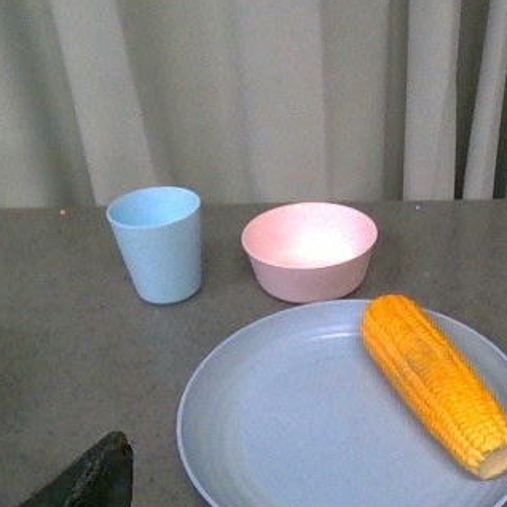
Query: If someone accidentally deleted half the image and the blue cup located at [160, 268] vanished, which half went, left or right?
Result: left
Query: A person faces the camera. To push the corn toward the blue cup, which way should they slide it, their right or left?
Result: right
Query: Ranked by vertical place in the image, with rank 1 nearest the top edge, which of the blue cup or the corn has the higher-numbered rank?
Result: the corn
